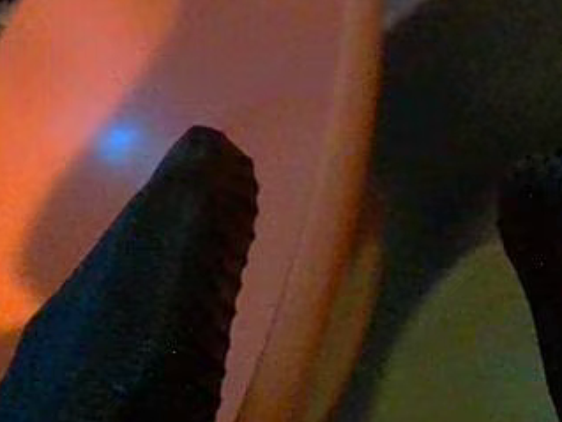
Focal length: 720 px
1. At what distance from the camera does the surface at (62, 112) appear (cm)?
I'd estimate 22.7 centimetres.
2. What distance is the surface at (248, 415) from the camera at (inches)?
It's 3.0 inches away.
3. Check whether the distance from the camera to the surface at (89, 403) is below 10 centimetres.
Yes
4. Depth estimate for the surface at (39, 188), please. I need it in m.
Around 0.228 metres.
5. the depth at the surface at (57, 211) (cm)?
Approximately 22.3 centimetres.
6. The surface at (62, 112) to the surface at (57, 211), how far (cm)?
My estimate is 3.1 centimetres.
